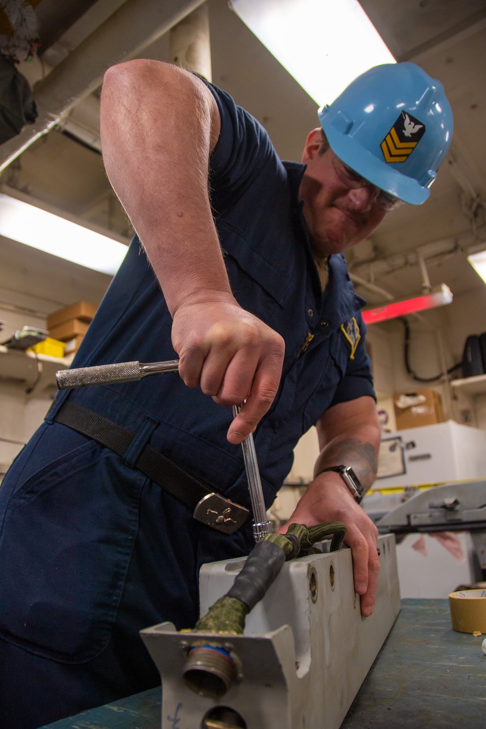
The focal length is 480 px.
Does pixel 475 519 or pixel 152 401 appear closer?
pixel 152 401

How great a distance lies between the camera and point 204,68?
1.88 meters

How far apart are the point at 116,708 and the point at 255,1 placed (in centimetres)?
181

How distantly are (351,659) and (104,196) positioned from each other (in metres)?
3.01

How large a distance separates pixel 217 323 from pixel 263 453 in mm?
425

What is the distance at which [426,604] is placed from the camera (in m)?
1.29

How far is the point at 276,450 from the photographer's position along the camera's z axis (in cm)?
86

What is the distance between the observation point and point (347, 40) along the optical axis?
1628 mm

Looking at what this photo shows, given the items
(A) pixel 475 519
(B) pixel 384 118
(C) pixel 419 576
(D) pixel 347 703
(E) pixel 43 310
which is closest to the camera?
(D) pixel 347 703

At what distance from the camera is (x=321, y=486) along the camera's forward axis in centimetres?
91

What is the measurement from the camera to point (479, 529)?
5.22 feet

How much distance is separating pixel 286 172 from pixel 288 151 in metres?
2.26

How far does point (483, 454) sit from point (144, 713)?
14.4 feet

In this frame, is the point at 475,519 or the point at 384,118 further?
the point at 475,519

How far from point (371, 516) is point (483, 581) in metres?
0.59

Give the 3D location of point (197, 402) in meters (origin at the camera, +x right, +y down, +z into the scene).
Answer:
(-0.07, 0.06, 0.73)

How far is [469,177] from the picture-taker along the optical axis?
325 cm

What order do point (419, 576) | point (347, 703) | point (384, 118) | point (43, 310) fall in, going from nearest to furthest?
1. point (347, 703)
2. point (384, 118)
3. point (419, 576)
4. point (43, 310)

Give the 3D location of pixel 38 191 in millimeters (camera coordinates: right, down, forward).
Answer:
(-1270, -1074, 2986)

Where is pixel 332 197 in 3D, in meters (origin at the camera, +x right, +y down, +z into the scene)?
(0.18, -0.34, 0.98)

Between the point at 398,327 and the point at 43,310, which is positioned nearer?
the point at 43,310

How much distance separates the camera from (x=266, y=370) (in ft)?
1.58

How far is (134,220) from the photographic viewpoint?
0.53 metres
